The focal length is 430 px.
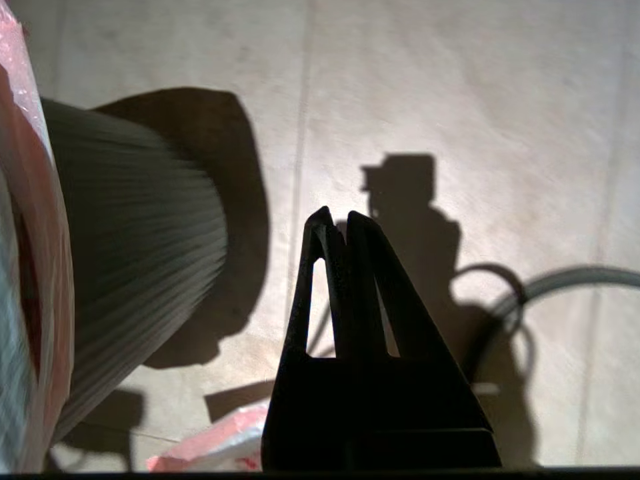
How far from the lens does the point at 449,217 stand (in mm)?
432

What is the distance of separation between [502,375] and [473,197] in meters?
0.180

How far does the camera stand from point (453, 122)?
1.402 feet

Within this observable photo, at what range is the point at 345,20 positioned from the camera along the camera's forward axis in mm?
442

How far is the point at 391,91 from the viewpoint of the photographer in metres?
0.437

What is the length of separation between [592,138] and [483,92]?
0.360 ft

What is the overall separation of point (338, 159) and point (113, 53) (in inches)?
11.52

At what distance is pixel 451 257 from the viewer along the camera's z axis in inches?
17.09

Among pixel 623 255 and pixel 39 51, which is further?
pixel 39 51

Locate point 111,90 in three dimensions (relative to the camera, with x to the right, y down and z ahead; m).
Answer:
(-0.242, -0.174, 0.492)

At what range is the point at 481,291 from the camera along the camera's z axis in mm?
430

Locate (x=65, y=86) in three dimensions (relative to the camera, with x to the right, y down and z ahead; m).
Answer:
(-0.304, -0.183, 0.503)

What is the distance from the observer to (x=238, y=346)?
1.579 feet

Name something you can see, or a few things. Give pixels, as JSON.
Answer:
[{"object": "bin", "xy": [137, 241]}]

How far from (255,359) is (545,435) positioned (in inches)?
12.04

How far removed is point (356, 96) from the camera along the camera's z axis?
0.443 metres
